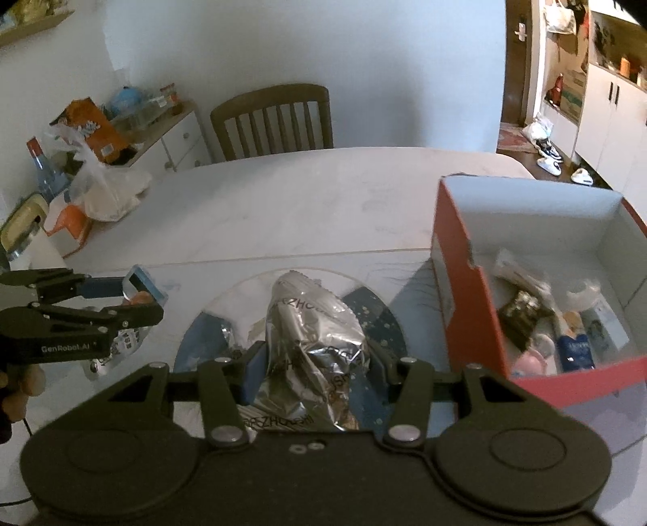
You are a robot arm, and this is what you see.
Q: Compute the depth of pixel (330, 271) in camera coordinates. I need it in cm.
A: 34.0 centimetres
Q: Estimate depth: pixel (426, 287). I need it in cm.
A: 30.5 centimetres
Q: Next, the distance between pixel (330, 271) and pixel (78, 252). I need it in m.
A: 0.533 metres
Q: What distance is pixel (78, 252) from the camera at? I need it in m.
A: 0.472 metres
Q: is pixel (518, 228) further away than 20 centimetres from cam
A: yes
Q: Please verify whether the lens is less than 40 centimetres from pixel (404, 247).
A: yes
